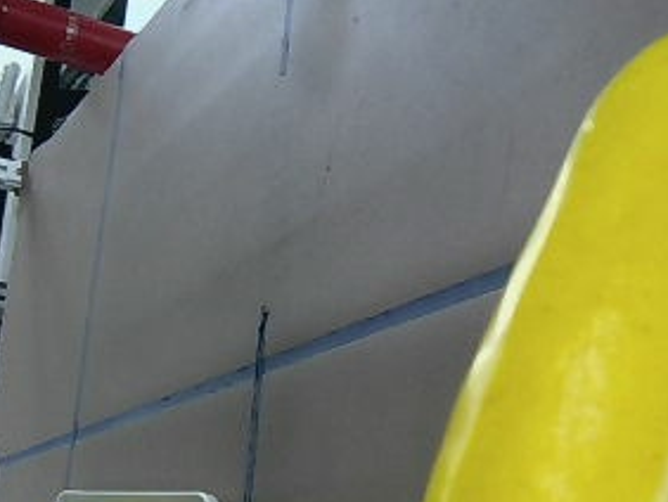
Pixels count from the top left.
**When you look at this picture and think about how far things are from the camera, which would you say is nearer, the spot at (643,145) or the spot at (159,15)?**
spot at (643,145)

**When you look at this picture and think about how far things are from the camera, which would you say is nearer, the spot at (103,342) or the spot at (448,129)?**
spot at (448,129)

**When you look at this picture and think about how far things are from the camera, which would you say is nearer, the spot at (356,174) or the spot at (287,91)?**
spot at (356,174)

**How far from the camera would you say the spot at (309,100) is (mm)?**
718

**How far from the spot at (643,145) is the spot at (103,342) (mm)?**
913

